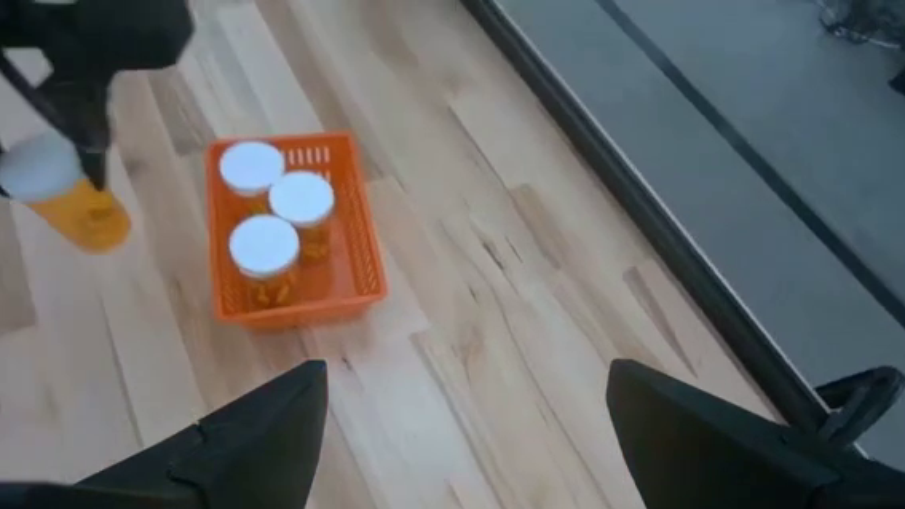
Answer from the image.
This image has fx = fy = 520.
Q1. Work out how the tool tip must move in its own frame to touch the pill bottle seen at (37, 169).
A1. The fingertips need to go 22.1cm to the left, 1.8cm up and 19.1cm forward.

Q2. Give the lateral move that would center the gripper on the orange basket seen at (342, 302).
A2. 6.3cm to the left, approximately.

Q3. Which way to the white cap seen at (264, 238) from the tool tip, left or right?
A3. The answer is left.

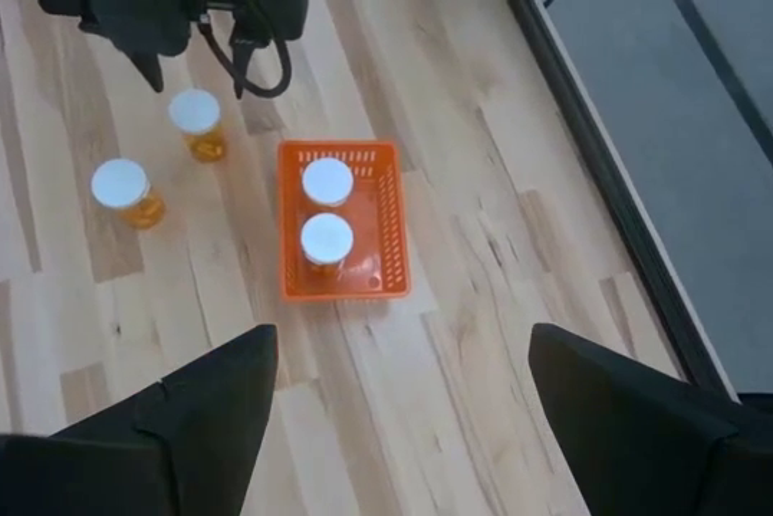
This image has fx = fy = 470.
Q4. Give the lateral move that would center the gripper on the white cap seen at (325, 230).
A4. 4.2cm to the left, approximately.

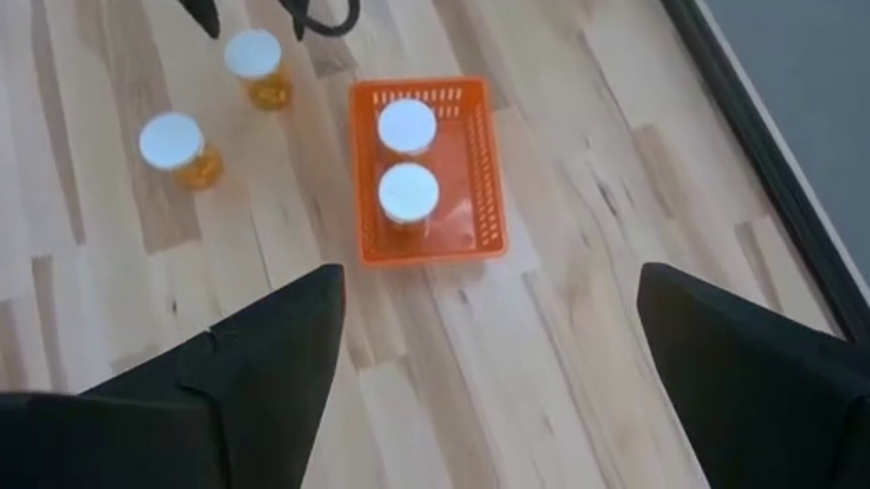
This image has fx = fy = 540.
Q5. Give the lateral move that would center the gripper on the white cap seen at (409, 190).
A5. 3.6cm to the left, approximately.

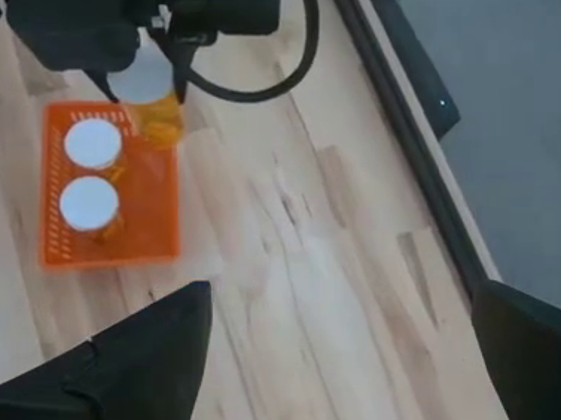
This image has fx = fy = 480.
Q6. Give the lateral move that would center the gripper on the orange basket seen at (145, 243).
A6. 15.7cm to the left, approximately.

